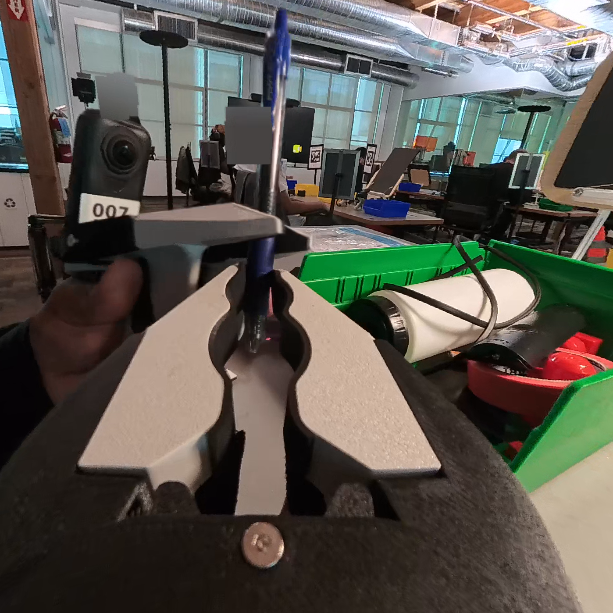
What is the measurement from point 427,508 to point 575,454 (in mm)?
244

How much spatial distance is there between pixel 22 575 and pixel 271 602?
0.035 meters

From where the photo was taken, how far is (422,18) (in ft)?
16.946

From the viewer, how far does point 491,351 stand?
29.4 cm

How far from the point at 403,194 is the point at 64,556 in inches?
210.94

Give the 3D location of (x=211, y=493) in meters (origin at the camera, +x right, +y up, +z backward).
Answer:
(-0.056, -0.107, -0.199)

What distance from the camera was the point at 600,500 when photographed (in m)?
0.245

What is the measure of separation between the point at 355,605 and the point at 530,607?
1.01 inches

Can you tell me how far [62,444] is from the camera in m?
0.062

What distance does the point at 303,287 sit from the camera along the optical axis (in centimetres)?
12.0

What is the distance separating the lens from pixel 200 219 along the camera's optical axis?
0.133 m

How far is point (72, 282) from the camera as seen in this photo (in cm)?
17.7

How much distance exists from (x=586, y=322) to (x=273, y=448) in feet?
1.157

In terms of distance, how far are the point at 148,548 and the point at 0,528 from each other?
0.025 metres

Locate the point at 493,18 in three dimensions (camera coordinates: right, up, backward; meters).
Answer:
(2.568, 4.060, -5.313)

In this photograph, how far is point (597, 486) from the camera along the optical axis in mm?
256

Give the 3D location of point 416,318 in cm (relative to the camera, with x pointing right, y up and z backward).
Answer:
(9.0, -1.1, -31.5)

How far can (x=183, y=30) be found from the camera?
436.8cm
